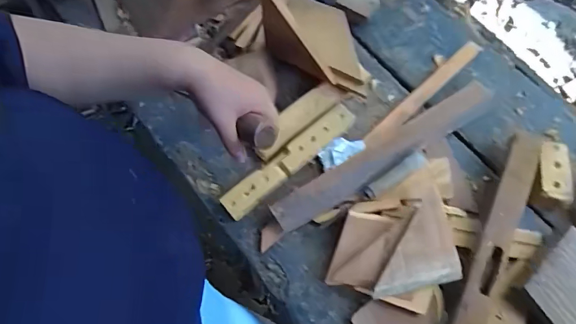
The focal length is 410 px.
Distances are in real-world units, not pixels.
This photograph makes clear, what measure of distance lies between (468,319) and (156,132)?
630 millimetres

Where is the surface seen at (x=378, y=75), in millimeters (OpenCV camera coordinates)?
(180, -172, 816)

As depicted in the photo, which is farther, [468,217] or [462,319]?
[468,217]

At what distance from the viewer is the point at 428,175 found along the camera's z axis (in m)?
0.741

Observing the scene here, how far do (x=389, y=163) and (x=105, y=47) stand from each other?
0.489 m

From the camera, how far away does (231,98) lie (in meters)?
0.432

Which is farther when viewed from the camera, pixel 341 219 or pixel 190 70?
pixel 341 219

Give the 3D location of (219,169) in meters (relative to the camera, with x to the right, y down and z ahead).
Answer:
(-0.127, 0.014, 0.768)

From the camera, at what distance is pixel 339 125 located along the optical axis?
30.09 inches

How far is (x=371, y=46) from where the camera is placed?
836mm

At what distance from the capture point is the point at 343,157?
74.6cm

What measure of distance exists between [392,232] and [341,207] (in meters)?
0.098

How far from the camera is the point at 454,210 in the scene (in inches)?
28.02

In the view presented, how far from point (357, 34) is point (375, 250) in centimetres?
43.9

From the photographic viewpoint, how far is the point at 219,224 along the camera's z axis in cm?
73.7

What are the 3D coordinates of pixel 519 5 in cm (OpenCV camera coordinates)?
(84.3, -56.8, 149.7)

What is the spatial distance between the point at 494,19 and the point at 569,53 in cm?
27.6

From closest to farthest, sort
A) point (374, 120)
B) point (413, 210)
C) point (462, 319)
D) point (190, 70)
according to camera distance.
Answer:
point (190, 70) < point (462, 319) < point (413, 210) < point (374, 120)

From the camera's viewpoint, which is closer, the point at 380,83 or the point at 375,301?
the point at 375,301

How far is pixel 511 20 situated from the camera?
4.813 feet

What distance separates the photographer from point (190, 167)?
77.5cm

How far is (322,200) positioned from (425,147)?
0.708 ft

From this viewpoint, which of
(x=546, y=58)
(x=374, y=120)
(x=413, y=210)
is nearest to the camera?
(x=413, y=210)
